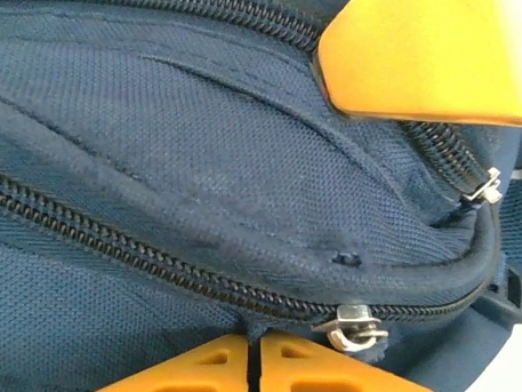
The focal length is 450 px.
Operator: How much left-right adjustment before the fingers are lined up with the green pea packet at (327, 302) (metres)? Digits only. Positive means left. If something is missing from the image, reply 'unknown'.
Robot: unknown
Operator: Point to a metal slider, then give the depth in metres. If something is missing from the image, reply 'unknown'.
Robot: (355, 327), 0.082 m
